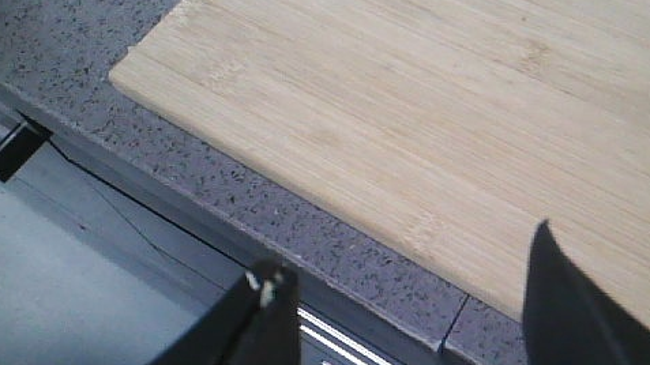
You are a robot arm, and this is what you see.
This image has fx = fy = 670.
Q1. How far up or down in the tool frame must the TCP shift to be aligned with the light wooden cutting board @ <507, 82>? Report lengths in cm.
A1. 3.0 down

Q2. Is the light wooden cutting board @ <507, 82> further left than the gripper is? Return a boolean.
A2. False

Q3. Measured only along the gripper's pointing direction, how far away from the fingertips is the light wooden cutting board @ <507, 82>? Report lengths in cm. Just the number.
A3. 22.6

